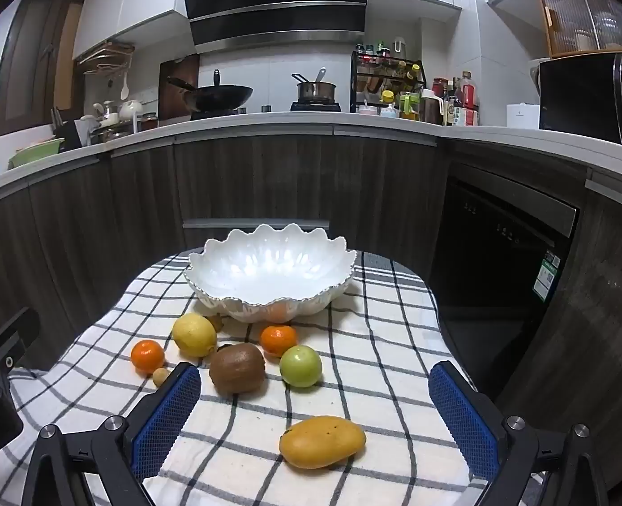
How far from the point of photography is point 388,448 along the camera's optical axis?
20.9cm

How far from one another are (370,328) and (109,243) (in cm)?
121.1

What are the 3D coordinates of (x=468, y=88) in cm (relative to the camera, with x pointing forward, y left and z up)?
(76.9, -57.2, 62.5)

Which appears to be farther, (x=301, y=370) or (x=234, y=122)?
(x=234, y=122)

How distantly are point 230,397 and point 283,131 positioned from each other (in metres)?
0.855

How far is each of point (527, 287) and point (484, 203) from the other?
0.273 m

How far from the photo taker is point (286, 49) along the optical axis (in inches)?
48.80

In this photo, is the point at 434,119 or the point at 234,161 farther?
the point at 434,119

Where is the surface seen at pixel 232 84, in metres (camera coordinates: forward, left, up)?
(1.335, 0.445, 0.985)

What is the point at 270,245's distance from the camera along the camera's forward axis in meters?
0.569

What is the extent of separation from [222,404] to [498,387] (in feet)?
1.877

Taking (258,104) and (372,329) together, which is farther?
(258,104)

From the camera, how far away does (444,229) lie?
88.8 cm

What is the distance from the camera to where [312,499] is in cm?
16.3

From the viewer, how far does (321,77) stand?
0.966 m

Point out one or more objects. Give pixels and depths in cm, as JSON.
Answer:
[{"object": "yellow-orange mango", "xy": [322, 442], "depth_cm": 18.9}, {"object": "scalloped bowl", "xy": [270, 270], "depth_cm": 53.8}, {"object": "pale green apple", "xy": [300, 365], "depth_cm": 27.6}, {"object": "brown kiwi", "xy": [237, 368], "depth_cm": 25.8}, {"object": "yellow lemon", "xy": [194, 335], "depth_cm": 30.3}, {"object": "cloth-covered bench", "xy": [391, 347], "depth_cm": 34.7}]

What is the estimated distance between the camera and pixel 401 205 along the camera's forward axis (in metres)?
0.965

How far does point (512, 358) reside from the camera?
1.422ft
